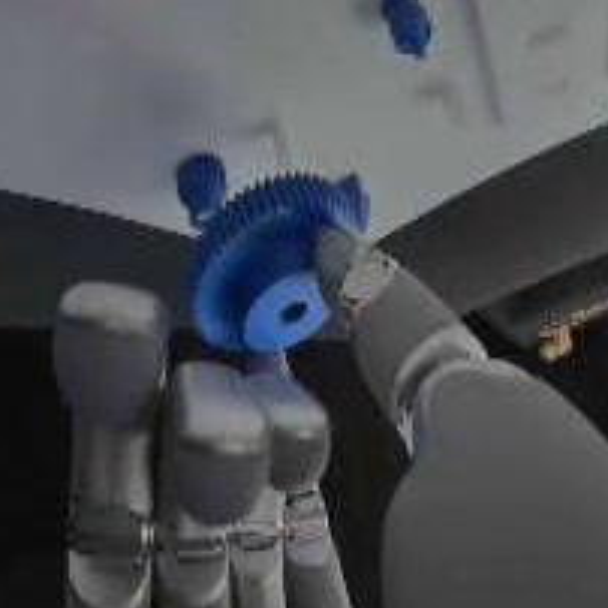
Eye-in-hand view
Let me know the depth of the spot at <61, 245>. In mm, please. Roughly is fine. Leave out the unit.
193
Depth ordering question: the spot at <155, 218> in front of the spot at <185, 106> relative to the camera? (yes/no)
no
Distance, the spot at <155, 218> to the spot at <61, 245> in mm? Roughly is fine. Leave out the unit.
50
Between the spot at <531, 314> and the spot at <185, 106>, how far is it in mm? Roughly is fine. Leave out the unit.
1396
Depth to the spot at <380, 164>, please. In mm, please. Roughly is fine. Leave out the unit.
218
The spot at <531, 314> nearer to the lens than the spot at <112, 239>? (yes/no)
no
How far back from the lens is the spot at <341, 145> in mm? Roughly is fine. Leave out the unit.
197
